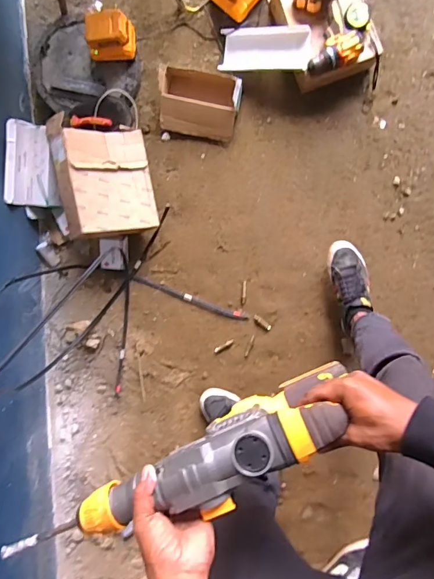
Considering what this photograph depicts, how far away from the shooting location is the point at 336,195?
120.7 cm

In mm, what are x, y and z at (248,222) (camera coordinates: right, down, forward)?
(96, -201, 1215)

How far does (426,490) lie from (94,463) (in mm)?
1068

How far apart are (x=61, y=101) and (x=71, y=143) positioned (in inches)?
9.26

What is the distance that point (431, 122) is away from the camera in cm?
117.9

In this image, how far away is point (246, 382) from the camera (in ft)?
4.097

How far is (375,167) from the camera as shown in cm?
120.4

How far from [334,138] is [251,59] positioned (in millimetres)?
328

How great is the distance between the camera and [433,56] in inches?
45.81

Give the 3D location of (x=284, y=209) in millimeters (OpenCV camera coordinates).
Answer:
(200, -236, 1196)

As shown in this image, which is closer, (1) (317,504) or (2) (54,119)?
(2) (54,119)

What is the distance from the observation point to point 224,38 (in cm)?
115.2

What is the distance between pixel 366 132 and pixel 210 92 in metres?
0.475

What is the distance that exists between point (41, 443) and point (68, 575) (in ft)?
1.480

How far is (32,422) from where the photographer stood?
1221 millimetres

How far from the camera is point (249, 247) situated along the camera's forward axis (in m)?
1.213

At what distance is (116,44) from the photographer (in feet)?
3.566

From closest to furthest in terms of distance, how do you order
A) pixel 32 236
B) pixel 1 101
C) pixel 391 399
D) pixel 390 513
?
pixel 391 399, pixel 390 513, pixel 1 101, pixel 32 236

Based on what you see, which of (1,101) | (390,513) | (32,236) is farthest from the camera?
(32,236)

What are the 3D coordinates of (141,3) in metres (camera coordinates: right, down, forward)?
(-0.222, -0.845, 1.183)

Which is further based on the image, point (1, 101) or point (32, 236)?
point (32, 236)

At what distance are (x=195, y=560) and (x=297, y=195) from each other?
3.148ft

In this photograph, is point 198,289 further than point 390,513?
Yes
